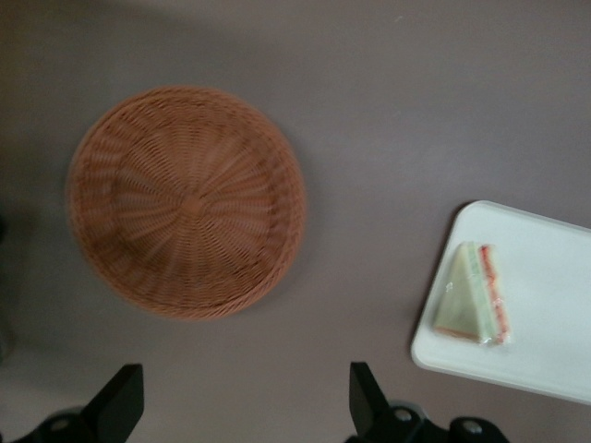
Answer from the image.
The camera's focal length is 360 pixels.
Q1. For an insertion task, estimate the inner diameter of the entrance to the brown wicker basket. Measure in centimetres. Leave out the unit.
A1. 27.4

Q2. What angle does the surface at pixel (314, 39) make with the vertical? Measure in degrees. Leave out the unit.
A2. 90

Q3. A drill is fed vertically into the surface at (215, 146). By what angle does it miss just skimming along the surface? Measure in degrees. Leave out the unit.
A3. 86

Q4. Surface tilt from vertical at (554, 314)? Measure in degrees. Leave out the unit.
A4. 90

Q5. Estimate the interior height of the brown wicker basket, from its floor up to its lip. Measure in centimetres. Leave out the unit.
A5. 4.7

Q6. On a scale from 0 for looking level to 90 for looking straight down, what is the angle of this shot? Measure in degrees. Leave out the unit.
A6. 80

